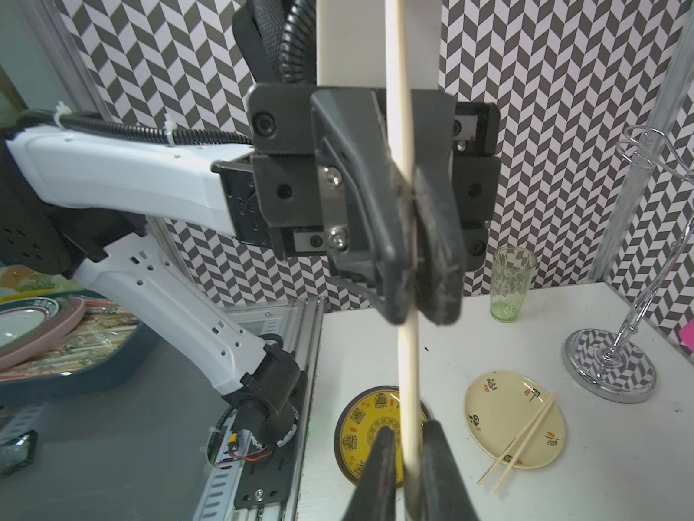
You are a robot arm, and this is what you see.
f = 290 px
point x=213, y=187 range from camera (millimetres) ... 223
camera depth of the chrome rack located at x=610, y=370 (millimetres) ... 455
estimated depth of point x=676, y=465 (millimetres) ... 344
